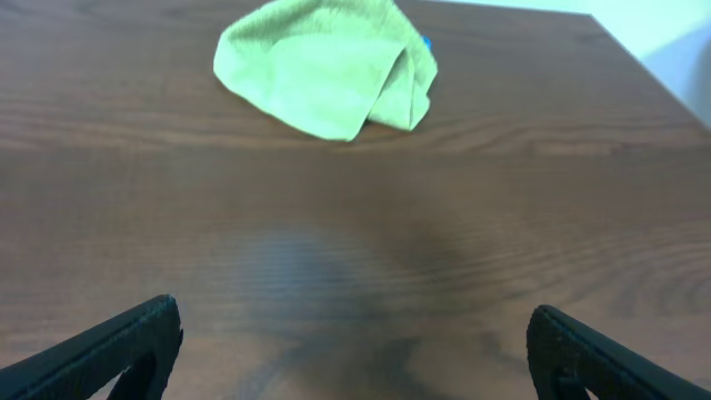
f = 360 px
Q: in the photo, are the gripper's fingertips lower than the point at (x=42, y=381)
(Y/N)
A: N
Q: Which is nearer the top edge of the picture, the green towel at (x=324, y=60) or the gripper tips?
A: the green towel at (x=324, y=60)
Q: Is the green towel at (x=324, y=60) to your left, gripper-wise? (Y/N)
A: Y
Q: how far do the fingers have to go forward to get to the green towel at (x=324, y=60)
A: about 32.2 cm
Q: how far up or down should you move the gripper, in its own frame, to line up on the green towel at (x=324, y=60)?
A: 4.7 cm up
